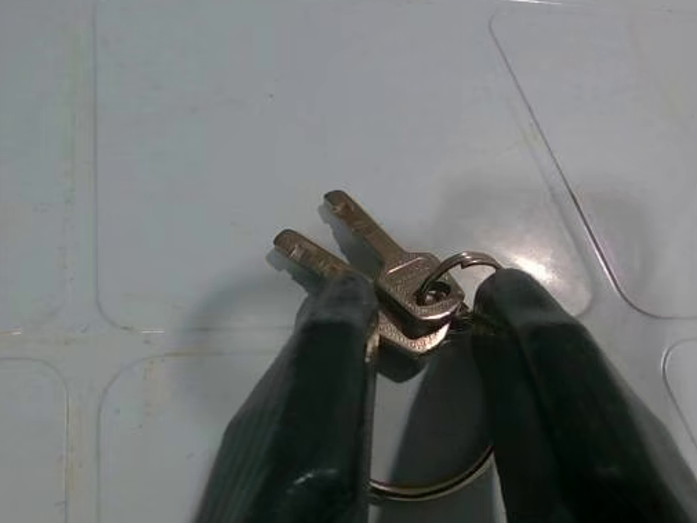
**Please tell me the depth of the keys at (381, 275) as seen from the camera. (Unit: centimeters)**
11.7 cm

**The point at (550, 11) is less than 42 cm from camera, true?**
yes

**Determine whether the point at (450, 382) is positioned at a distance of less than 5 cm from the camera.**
no

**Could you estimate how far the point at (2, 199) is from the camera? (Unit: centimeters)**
11.8 cm

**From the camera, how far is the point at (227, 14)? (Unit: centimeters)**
15.6 cm

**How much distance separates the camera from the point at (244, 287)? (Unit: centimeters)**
11.1 cm

